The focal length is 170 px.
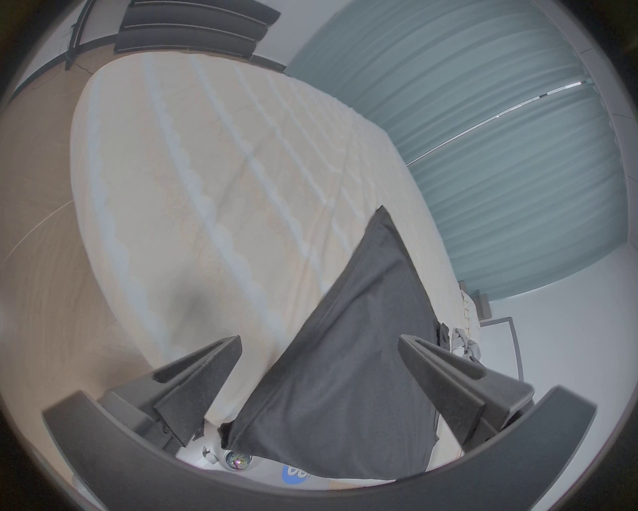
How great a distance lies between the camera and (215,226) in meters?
0.127

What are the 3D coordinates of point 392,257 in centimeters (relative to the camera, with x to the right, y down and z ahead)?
(14.5, 0.3, 32.1)

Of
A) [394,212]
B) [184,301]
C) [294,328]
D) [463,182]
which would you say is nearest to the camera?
[184,301]

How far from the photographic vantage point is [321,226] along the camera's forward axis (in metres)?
0.216

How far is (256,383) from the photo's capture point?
113 mm

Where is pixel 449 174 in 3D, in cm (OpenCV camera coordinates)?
(108.3, -67.3, 112.9)

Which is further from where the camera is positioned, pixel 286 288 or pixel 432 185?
pixel 432 185

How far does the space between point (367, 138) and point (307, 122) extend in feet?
1.283

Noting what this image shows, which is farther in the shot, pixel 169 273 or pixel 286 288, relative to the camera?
pixel 286 288

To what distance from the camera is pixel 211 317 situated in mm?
109

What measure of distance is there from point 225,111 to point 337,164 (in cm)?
20.8

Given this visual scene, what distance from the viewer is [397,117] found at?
1.113 m

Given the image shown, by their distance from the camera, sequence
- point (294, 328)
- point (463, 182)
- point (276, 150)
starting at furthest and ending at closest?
point (463, 182)
point (276, 150)
point (294, 328)

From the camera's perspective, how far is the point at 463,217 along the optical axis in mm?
1231

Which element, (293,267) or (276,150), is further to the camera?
(276,150)

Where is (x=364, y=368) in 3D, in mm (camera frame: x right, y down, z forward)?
(57, 139, 187)

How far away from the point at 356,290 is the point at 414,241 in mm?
401

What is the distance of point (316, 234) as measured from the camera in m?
0.205

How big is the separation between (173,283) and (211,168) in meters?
0.109

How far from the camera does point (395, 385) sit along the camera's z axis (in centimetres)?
22.5

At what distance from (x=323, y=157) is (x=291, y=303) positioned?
0.822 feet

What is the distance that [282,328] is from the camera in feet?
0.469

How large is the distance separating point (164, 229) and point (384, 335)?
0.946 feet
